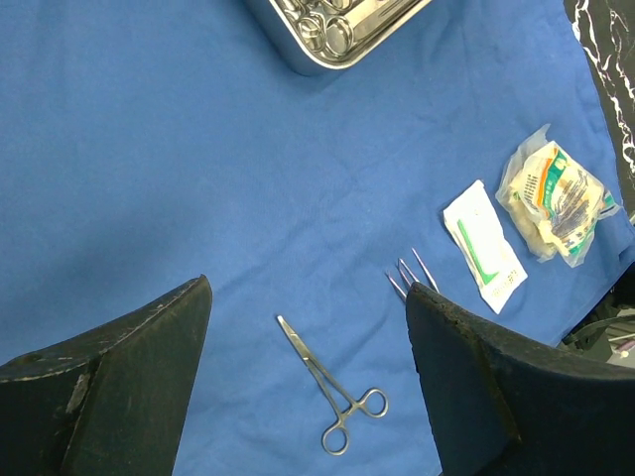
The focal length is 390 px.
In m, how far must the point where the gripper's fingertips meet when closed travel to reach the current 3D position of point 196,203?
0.153

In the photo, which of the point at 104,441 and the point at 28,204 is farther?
the point at 28,204

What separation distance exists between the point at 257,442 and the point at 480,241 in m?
0.270

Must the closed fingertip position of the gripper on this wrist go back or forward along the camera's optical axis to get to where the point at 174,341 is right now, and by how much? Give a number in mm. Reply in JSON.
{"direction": "back", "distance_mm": 38}

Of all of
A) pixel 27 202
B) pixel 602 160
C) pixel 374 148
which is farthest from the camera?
pixel 602 160

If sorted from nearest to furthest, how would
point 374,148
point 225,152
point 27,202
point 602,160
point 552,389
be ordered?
point 552,389 < point 27,202 < point 225,152 < point 374,148 < point 602,160

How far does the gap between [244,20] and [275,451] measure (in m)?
0.331

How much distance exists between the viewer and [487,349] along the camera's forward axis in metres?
0.082

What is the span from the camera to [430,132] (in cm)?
34.9

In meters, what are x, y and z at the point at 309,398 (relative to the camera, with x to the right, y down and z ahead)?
(-0.001, 0.130, 0.320)

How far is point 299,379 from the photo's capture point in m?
0.314

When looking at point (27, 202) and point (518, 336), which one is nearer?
point (518, 336)

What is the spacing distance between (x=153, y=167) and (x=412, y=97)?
22.4 cm

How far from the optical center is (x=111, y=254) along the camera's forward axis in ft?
0.832

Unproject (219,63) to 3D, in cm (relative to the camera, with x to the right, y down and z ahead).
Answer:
(-6.4, -12.5, 27.4)

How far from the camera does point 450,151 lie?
360mm

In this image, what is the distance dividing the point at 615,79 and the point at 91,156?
1.882ft

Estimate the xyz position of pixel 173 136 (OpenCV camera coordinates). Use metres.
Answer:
(-0.094, -0.071, 0.265)

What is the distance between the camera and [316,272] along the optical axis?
0.314m

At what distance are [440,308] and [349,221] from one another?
8.45 inches

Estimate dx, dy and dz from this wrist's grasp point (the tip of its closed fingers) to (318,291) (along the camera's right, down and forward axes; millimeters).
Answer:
(9, 22, 167)

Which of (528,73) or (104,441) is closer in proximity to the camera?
(104,441)

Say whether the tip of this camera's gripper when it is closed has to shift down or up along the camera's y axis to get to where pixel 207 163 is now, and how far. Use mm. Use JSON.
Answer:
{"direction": "up", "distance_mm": 74}

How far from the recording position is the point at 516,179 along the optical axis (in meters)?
0.380

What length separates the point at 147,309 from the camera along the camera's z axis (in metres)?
0.109

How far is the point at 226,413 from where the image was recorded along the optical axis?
29.1cm
